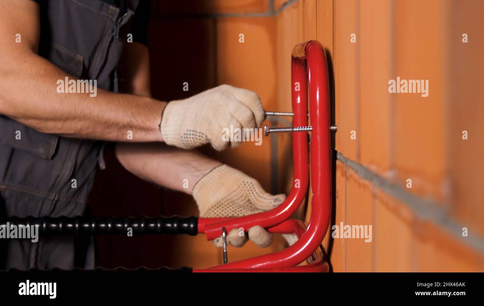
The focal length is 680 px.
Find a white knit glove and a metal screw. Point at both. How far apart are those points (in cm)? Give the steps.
White knit glove: at (210, 116), depth ≈ 87.7 cm
Metal screw: at (292, 129), depth ≈ 81.5 cm
Gap in the image plane ≈ 10.2 cm
Depth gap = 87.7 − 81.5 = 6.2 cm
Total distance = √(gap in the image plane² + depth gap²) = √(10.2² + 6.2²) = 11.9 cm
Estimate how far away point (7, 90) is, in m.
0.835
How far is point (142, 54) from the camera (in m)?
1.207
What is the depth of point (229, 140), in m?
0.884
